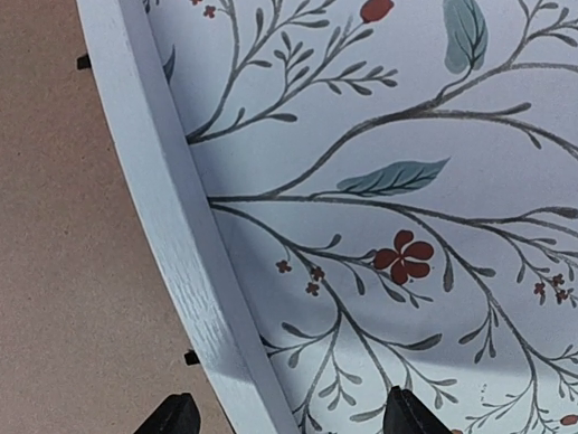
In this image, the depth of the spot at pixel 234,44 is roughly 10 cm.
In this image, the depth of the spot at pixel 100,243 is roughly 12 cm.
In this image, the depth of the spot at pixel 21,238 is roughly 13 cm.
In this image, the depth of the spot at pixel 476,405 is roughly 11 cm.
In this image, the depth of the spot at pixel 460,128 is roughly 9 cm.
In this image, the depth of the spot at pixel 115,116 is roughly 10 cm.
